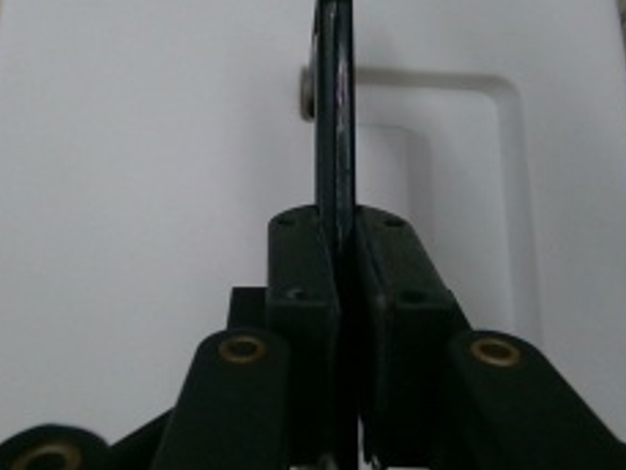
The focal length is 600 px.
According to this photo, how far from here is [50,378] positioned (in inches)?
5.08

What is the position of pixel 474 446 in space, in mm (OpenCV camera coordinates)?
(16, 22, 63)

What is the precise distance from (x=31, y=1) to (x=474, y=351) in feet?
0.519

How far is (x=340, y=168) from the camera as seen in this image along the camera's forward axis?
0.317ft

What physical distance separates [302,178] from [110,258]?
0.054m

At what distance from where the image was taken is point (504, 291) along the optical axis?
0.549 feet

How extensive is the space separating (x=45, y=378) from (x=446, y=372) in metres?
0.096

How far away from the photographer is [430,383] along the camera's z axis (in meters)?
0.076

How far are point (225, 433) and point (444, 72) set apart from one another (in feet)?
0.461

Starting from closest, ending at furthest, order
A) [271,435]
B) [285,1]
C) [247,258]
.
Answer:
[271,435] → [247,258] → [285,1]

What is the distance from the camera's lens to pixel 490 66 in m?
0.174

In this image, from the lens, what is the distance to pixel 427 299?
0.076m

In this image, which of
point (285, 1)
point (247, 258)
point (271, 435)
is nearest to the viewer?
point (271, 435)

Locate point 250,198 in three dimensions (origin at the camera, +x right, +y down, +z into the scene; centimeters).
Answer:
(-1.7, -1.0, 15.9)

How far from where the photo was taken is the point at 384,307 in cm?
7.6

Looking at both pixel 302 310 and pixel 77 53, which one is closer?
pixel 302 310

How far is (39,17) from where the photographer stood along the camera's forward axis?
162 mm

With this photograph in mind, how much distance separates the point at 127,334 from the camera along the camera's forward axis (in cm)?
13.7

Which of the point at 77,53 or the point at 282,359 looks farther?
the point at 77,53

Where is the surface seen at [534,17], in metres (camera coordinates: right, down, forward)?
(0.067, -0.066, 0.181)

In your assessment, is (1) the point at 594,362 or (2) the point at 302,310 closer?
(2) the point at 302,310

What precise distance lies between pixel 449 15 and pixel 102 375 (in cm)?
13.8

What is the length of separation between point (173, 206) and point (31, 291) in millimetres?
40
